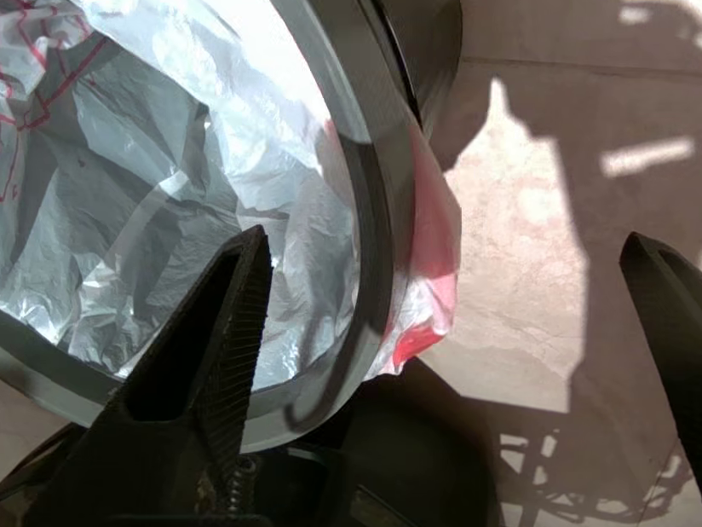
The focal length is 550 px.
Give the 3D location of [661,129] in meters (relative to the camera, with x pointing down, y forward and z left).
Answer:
(-0.103, 0.402, -0.239)

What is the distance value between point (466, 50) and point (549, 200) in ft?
0.467

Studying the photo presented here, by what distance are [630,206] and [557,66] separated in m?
0.132

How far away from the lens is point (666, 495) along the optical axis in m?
0.587

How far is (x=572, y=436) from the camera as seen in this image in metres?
0.581

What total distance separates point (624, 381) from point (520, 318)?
127 mm

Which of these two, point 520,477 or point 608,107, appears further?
point 520,477

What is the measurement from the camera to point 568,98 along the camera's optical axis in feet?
1.349

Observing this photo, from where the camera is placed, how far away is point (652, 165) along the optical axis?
418mm

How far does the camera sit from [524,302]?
1.691ft

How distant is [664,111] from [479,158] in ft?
0.480

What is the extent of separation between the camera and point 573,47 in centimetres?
39.1

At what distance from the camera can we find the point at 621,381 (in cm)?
52.8

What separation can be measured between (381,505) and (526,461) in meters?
0.259

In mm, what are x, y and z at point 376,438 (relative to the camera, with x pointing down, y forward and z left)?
(166, 518, -24)

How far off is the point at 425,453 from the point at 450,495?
0.047 meters

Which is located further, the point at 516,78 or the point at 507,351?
the point at 507,351

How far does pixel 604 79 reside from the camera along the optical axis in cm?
39.6

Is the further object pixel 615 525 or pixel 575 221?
pixel 615 525

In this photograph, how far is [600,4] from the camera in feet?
1.224

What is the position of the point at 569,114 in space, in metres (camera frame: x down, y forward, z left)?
(-0.116, 0.417, -0.171)
